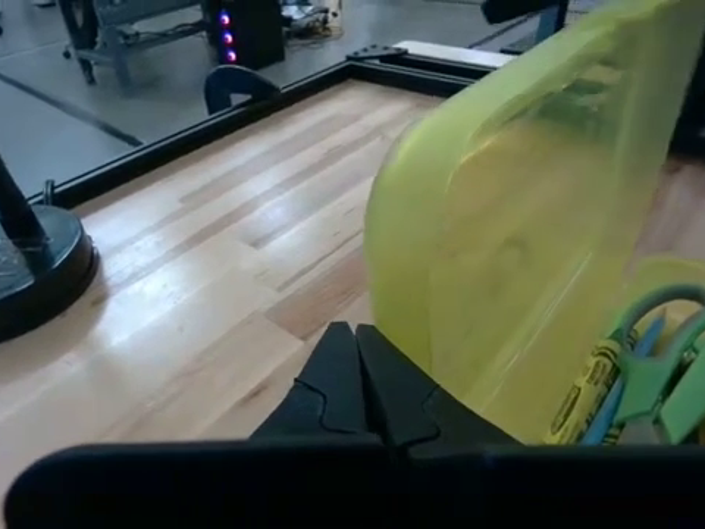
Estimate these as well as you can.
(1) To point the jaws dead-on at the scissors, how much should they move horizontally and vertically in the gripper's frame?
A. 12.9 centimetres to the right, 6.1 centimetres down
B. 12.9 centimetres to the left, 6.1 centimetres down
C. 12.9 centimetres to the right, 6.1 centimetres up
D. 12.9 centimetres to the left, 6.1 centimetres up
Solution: A
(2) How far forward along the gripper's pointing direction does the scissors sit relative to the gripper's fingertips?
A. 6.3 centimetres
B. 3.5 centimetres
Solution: A
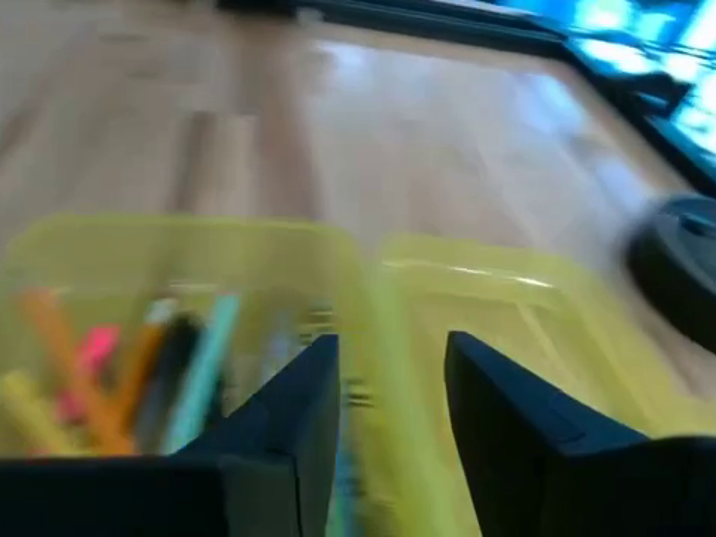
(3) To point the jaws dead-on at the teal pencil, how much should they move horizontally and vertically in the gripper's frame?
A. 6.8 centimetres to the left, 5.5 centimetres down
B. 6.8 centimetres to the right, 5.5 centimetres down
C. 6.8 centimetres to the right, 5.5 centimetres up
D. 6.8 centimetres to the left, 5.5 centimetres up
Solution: A
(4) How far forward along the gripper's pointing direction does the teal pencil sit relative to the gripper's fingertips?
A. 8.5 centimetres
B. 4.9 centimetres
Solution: B
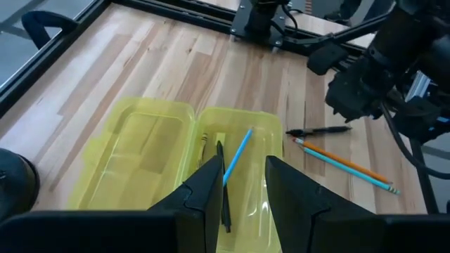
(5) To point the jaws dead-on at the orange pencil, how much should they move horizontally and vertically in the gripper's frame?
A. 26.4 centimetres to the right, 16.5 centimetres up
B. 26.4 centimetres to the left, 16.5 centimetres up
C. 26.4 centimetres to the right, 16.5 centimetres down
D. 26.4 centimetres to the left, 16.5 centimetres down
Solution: C
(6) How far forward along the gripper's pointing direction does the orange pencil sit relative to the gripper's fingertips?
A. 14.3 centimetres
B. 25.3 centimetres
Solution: B
